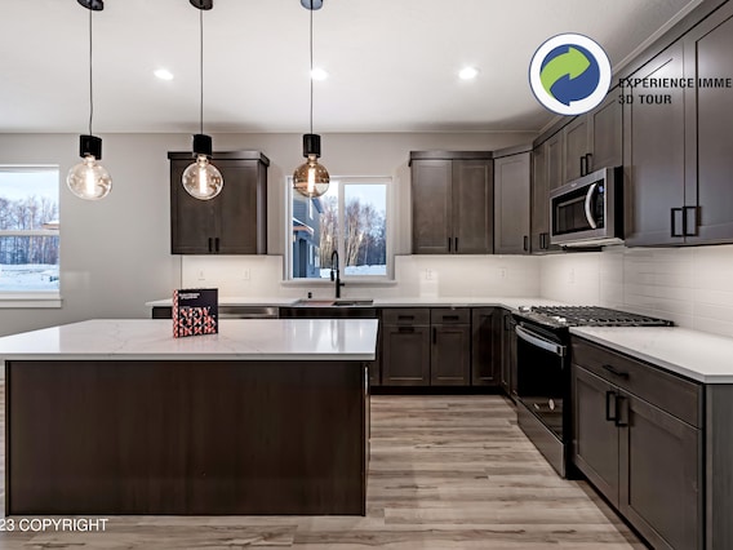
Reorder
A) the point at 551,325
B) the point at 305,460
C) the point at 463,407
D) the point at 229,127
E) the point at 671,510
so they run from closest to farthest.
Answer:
the point at 671,510
the point at 305,460
the point at 551,325
the point at 463,407
the point at 229,127

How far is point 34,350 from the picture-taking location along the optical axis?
210cm

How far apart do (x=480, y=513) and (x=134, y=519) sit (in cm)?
170

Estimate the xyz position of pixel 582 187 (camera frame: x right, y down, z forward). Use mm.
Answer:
(1420, -572, 2990)

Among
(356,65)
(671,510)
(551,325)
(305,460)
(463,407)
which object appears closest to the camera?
(671,510)

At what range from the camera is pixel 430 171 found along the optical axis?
4600mm

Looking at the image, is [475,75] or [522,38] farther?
[475,75]

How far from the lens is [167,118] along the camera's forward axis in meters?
4.54

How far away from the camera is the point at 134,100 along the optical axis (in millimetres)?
4057

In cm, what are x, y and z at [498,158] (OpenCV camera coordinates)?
(130, -115, 451)

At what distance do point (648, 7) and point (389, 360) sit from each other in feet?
10.7

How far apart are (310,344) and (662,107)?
209 centimetres

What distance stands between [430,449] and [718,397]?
191 centimetres

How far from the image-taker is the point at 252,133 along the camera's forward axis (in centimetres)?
497

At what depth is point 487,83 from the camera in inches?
143

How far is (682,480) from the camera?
5.46 ft

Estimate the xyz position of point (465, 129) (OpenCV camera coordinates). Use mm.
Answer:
(1031, -1513, 4787)

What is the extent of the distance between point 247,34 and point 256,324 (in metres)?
1.82

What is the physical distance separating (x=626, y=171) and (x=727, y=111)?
76cm

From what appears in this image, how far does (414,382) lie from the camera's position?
436 centimetres

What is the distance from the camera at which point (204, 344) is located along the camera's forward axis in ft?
7.41

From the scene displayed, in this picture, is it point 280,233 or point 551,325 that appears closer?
point 551,325
